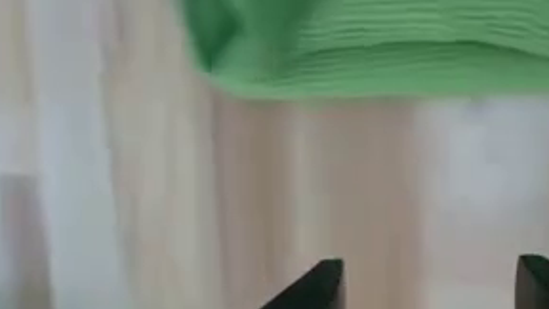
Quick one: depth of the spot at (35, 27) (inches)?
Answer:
10.7 inches
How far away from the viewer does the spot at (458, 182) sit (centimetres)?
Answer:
16.8 centimetres
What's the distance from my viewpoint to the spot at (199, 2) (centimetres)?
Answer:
18.6 centimetres
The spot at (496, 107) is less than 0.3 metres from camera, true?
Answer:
yes
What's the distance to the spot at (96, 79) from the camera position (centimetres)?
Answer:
25.3 centimetres
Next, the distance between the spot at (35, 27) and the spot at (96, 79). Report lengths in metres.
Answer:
0.042 metres
